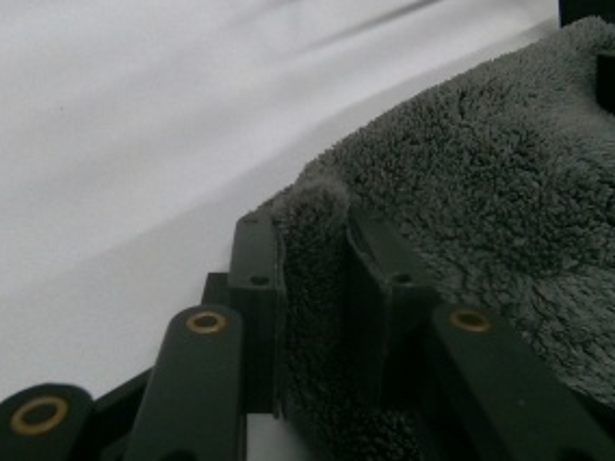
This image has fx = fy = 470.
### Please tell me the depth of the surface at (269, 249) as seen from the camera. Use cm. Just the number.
8.1

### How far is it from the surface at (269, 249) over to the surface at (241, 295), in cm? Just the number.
1.2

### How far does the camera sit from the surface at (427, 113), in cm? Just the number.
10.7

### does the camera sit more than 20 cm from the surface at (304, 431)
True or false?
False.

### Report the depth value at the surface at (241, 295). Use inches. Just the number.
2.8

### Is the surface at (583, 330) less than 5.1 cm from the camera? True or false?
False.

